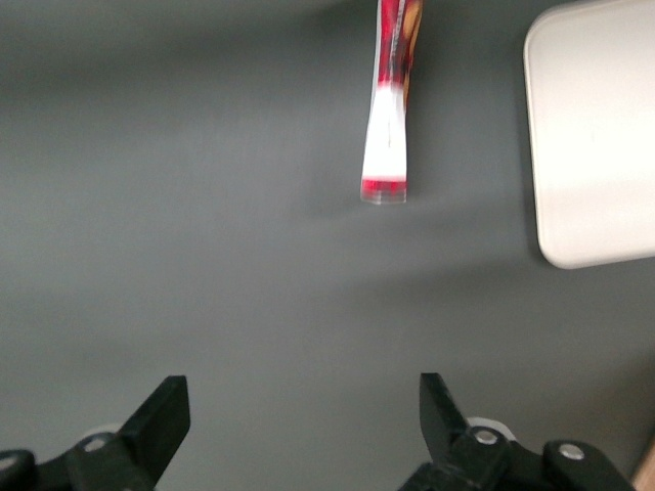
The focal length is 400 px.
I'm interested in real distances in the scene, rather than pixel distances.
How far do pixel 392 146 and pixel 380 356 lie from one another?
0.266 meters

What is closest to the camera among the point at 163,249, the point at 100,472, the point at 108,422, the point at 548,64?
the point at 100,472

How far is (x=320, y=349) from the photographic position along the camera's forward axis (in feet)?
1.603

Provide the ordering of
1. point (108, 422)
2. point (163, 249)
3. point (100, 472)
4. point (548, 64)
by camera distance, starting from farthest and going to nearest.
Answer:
point (108, 422) → point (163, 249) → point (548, 64) → point (100, 472)

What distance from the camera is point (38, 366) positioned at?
516 mm

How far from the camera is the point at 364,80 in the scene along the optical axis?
42.7cm

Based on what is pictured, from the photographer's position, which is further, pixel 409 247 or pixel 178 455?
pixel 178 455

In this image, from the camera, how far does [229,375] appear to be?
1.649ft

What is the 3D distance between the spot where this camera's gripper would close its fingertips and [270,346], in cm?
34.0

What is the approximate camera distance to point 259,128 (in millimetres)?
441

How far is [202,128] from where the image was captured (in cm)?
44.4

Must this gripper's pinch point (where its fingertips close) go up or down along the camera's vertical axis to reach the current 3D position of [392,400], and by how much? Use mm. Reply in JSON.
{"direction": "down", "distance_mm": 135}

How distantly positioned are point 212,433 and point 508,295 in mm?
414

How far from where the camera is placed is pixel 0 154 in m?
0.464

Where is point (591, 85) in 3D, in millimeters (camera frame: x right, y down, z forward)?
(273, -174, 414)

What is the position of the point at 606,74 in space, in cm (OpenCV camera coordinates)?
(28.7, -18.4, 41.1)

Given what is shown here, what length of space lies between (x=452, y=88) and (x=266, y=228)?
256 mm

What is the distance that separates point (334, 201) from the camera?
45.2 centimetres

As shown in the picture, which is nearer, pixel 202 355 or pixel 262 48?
pixel 262 48

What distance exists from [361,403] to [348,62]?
402 millimetres

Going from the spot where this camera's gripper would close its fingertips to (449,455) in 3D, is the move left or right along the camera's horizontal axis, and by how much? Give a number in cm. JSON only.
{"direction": "right", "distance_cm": 4.1}

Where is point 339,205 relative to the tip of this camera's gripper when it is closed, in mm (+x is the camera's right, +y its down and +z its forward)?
(22, -105, 290)

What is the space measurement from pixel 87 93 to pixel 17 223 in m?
0.182

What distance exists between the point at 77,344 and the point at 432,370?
1.482ft

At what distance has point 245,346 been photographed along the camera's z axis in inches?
19.42

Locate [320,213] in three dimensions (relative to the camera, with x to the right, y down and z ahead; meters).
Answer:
(-0.011, -0.043, 0.456)

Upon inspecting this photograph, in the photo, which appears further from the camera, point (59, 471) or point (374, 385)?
point (374, 385)
